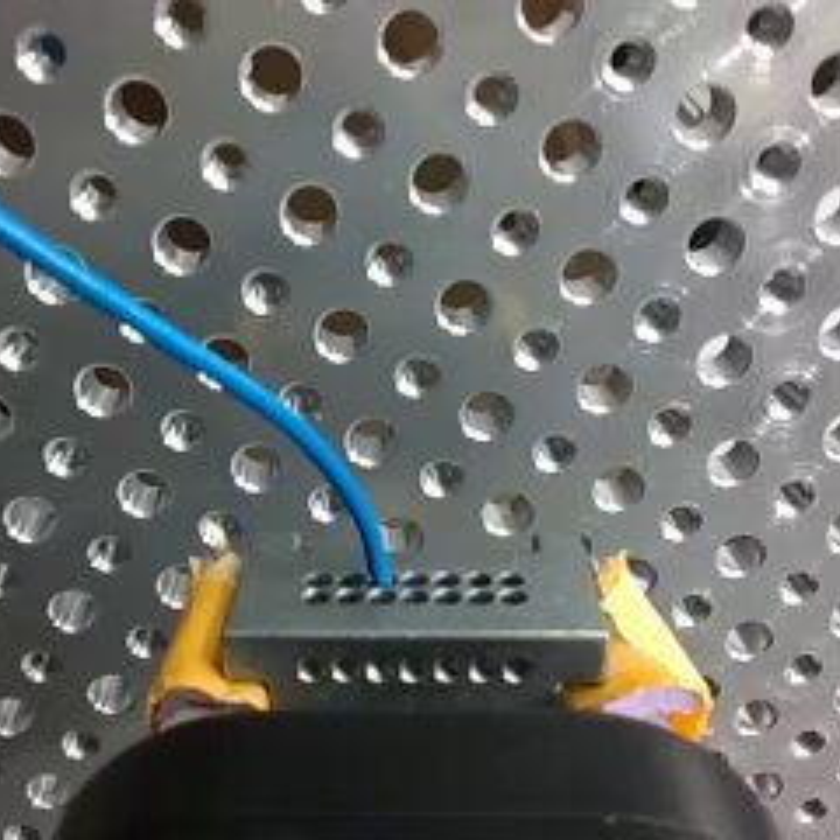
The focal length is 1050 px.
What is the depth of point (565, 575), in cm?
12.0
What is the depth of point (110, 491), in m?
0.180
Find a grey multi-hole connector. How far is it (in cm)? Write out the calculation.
Pixel: (463, 638)
Edge pixels: (228, 631), (603, 621)
Size in pixels = √((603 − 228)² + (631 − 621)²) = 375 px
Physical size ≈ 4.0 cm
Distance = focal length × physical size ÷ size in pixels = 1050 × 4.0 ÷ 375 = 11.2 cm
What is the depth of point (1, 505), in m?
0.181
